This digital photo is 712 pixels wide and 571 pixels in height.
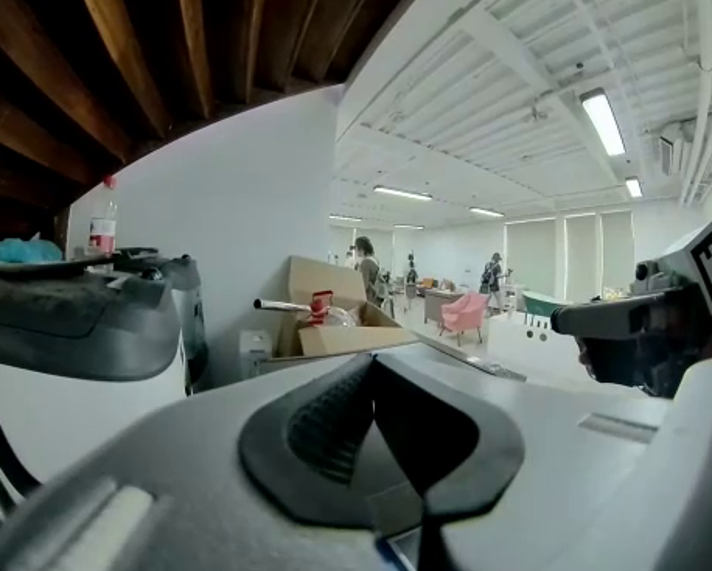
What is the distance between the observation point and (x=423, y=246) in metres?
6.439

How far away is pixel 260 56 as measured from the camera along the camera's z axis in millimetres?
909

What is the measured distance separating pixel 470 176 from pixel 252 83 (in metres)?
3.641

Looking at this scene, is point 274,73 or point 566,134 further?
point 566,134

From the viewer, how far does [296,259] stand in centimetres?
160.1

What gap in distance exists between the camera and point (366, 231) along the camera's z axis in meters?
5.645

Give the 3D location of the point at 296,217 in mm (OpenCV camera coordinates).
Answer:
(-427, -473, 1579)

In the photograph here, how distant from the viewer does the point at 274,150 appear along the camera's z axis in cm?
140.0

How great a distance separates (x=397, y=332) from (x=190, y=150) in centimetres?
160.1

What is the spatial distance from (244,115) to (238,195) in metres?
0.556

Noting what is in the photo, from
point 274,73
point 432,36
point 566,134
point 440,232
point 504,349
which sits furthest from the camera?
point 440,232

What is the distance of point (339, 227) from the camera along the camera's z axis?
17.423ft

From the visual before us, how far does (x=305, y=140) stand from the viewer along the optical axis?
1492mm

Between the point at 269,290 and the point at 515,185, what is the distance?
4.518 m

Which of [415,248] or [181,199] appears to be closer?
[181,199]

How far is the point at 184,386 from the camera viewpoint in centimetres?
43.4

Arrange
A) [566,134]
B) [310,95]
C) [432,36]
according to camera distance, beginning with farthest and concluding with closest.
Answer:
[566,134] > [310,95] > [432,36]

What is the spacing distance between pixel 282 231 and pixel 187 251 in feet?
2.052

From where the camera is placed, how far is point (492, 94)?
4.806 feet

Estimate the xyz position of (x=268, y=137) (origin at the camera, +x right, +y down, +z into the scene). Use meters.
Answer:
(-0.623, -0.987, 1.356)

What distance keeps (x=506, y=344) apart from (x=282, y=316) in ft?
10.616

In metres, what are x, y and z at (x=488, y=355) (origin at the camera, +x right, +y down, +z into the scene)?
(2.094, 1.189, 3.458)

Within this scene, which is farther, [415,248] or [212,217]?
[415,248]
